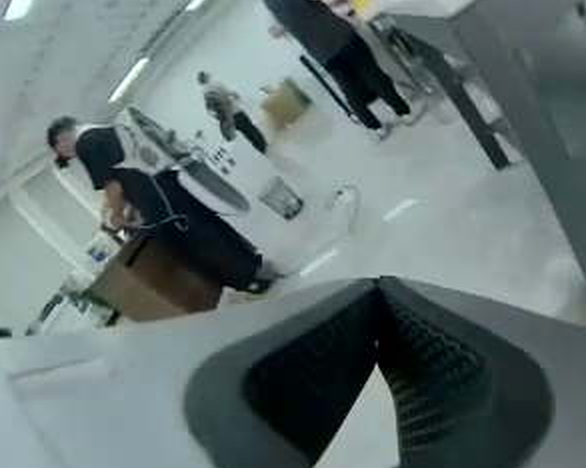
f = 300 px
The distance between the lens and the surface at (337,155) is 8ft.
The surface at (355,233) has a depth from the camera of 5ft.
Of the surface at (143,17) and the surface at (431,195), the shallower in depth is the surface at (431,195).
